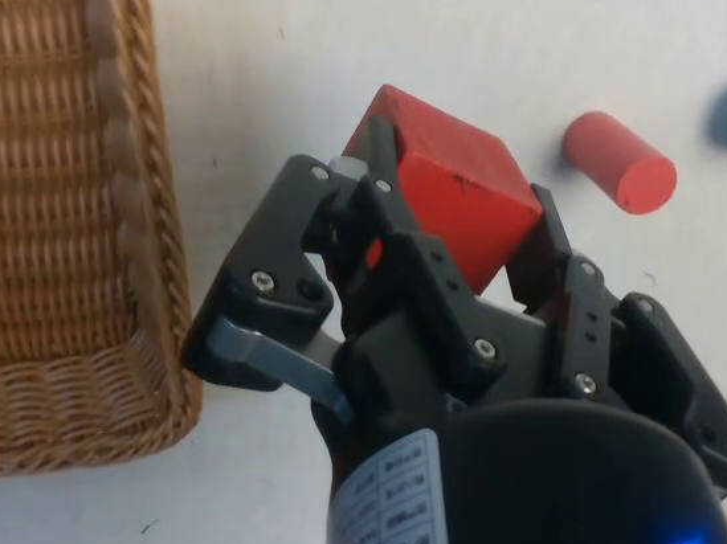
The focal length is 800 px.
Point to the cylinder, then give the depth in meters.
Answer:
(619, 163), 0.368 meters

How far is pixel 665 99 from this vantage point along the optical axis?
16.27 inches

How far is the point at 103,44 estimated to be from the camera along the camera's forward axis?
0.32 meters

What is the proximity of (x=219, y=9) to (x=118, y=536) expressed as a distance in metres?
0.33

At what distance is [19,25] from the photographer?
0.33 metres

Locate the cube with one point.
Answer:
[457, 193]

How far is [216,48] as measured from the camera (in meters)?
0.36

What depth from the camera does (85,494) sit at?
478mm

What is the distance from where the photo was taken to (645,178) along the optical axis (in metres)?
0.36

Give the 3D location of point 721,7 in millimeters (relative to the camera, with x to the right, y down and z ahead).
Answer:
(170, -126, 394)

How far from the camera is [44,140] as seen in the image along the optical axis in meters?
0.35

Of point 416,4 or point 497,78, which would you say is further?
point 497,78

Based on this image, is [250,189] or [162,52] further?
[250,189]

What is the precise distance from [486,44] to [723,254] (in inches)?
7.80

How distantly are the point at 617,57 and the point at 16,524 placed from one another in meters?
0.43

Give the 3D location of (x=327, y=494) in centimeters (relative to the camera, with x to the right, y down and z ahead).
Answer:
(-2.3, 14.3, 51.4)

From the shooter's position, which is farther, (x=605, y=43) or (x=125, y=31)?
(x=605, y=43)

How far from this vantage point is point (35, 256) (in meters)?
0.38

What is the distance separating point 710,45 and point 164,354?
300 mm
